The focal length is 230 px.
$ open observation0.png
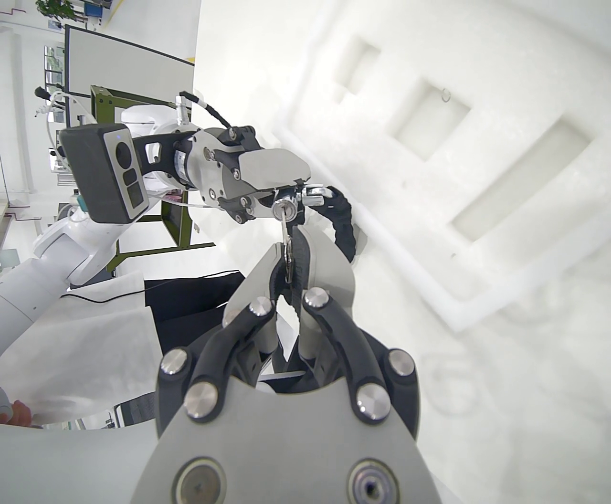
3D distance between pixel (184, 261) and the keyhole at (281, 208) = 240.0 cm.
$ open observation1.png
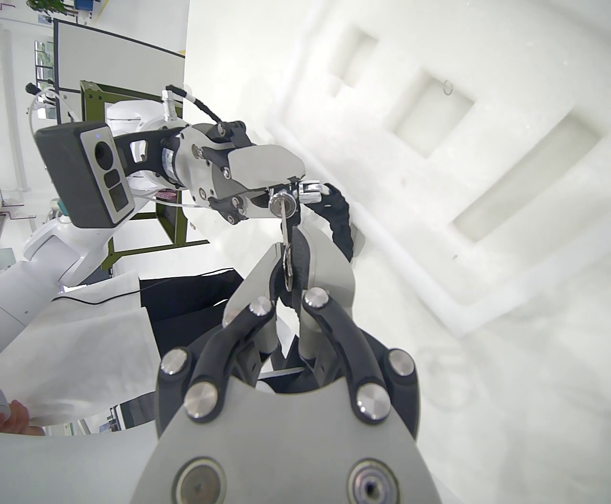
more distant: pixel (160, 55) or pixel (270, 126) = Pixel (160, 55).
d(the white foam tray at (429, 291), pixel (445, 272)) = 2.0 cm.
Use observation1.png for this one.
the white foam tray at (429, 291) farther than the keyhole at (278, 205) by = 2.6 cm.
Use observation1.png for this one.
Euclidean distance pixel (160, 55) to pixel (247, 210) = 159.5 cm.
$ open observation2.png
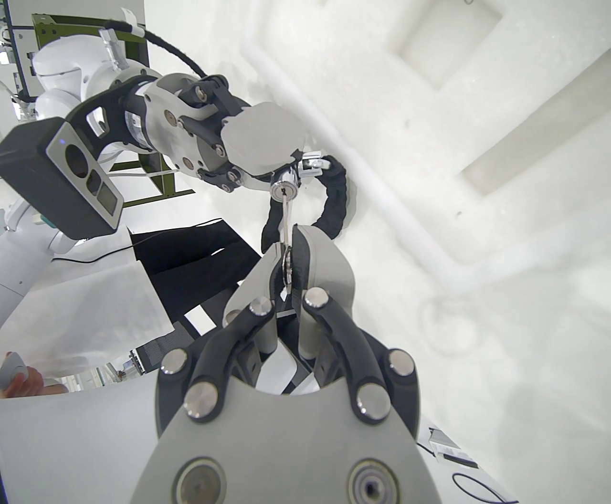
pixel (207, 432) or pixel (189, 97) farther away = Pixel (189, 97).
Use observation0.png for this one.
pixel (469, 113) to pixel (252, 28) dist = 36.3 cm.
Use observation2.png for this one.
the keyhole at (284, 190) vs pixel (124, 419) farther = Pixel (124, 419).
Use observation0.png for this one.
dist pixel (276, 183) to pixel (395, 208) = 11.6 cm.
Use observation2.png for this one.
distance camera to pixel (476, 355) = 21.1 cm.
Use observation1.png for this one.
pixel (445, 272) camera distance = 17.9 cm.
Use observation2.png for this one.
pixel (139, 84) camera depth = 16.9 cm.
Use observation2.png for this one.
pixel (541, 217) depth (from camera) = 11.9 cm.
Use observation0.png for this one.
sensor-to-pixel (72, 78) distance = 110.4 cm.
